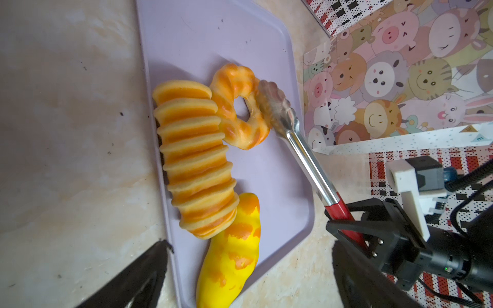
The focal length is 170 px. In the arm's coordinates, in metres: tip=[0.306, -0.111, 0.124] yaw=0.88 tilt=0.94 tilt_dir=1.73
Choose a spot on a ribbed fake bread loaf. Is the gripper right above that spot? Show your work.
Ribbed fake bread loaf: pixel (197, 167)
Where the gripper would land: (180, 225)
Offset right in the image ≈ 0.003 m
Offset up in the image ≈ 0.049 m
Image right, in the arm's axes = (cos(yaw), sin(yaw)) = (cos(0.88), sin(0.88)) = (0.637, 0.771)
Image up, in the arm's axes = (-sin(yaw), cos(yaw)) = (-0.771, 0.637)
Move = offset right × image right + offset up × image up = 0.003 × (0.637, 0.771) + 0.049 × (-0.771, 0.637) = (-0.036, 0.034) m
New position = tip + move = (0.306, -0.111) + (-0.036, 0.034) = (0.270, -0.077) m
Length of the move = √((-0.036)² + 0.034²) = 0.050 m
Lined up (within 0.02 m)? 0.050 ≥ 0.02, so no
